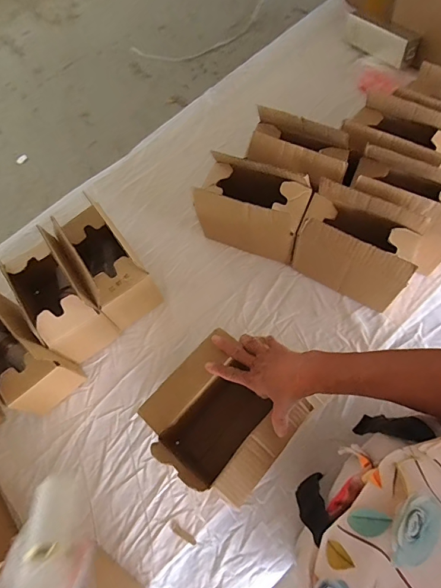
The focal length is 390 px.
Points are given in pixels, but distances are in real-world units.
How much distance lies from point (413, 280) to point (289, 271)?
22.5 cm

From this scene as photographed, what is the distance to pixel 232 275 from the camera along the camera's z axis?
73.3 centimetres

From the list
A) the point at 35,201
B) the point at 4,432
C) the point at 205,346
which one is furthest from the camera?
the point at 35,201

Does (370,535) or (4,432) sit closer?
(370,535)

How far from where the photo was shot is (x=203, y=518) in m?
0.59

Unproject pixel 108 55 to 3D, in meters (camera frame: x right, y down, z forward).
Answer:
(-0.663, -1.418, 2.280)

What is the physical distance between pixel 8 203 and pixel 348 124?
165.2 centimetres

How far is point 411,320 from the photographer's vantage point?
0.68 meters

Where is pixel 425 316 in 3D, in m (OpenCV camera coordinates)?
(0.357, 0.039, 0.678)

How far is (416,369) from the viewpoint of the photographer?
36.2cm

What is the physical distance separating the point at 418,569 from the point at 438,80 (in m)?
0.78

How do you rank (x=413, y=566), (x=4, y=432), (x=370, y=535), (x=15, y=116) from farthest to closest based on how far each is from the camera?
(x=15, y=116), (x=4, y=432), (x=370, y=535), (x=413, y=566)

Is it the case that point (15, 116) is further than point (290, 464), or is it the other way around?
point (15, 116)

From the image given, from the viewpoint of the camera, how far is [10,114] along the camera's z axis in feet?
6.91

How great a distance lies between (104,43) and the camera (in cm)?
235.0

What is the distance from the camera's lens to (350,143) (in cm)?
66.1

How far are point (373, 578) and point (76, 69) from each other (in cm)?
269.4

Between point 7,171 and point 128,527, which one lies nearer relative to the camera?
point 128,527

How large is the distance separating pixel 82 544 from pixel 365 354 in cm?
31.3

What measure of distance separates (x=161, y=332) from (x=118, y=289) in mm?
123

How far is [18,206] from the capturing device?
5.790 feet

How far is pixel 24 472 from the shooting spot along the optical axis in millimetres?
642

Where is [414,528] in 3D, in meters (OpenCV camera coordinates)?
(0.120, 0.145, 0.241)
